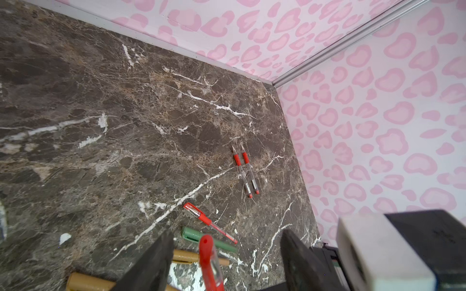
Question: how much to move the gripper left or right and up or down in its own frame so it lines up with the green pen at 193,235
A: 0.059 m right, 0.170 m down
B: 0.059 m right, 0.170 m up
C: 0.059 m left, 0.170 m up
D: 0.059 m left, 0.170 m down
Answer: D

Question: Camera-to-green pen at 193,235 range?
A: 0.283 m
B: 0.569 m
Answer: A

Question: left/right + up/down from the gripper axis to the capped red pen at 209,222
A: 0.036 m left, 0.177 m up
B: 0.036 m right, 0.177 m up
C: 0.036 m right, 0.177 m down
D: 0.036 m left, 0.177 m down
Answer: D

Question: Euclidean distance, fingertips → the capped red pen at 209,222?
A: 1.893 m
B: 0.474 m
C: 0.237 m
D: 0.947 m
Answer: C

